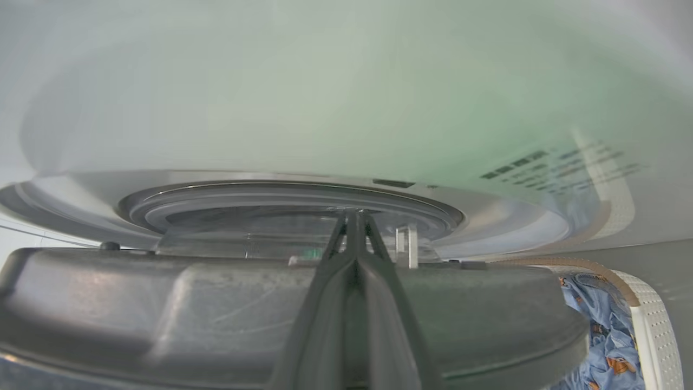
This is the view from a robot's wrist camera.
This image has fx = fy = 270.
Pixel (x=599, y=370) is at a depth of 12.1 in.
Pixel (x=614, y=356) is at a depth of 11.8 in.
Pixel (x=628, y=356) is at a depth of 11.3 in.
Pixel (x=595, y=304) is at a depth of 13.1 in.
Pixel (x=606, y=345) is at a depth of 12.3 in.
